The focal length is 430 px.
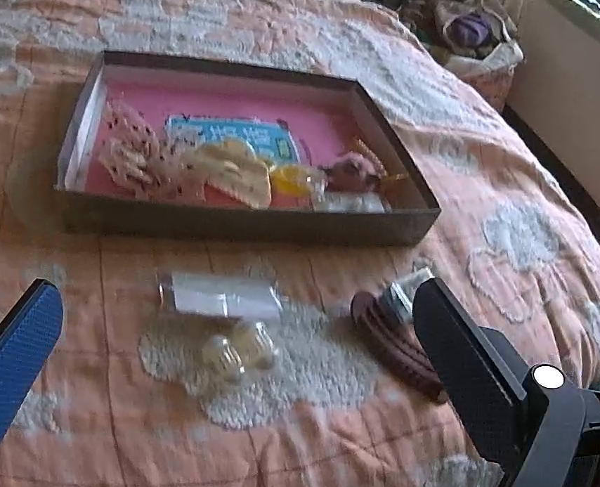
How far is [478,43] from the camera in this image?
1.448m

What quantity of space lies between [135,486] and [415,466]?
0.578 feet

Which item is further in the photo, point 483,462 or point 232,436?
point 483,462

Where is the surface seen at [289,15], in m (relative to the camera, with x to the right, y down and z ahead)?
(-0.009, -0.405, 0.699)

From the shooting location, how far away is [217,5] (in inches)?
25.20

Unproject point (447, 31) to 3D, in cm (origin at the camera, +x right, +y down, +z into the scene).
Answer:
(59.6, -77.9, 145.6)

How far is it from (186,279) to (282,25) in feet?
1.773

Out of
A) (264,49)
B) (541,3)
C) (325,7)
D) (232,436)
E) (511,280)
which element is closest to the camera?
(232,436)

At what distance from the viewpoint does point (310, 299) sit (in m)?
0.316

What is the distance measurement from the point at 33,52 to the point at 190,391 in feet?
1.363

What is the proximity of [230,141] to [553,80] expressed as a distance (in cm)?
180.1

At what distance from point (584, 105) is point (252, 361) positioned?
1.826m

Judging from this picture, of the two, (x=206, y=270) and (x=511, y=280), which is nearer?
(x=206, y=270)

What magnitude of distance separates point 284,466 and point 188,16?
616 mm

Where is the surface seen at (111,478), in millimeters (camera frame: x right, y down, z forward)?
(-94, 134, 195)

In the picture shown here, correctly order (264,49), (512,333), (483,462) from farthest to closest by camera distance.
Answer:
(264,49)
(512,333)
(483,462)

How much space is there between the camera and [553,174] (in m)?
1.645

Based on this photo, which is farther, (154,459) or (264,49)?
(264,49)

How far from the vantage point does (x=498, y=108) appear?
1.638 metres

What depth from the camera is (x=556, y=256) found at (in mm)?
460

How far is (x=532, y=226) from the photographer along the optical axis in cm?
47.8

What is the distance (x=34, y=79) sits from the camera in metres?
0.368

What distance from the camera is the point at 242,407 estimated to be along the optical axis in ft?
0.818
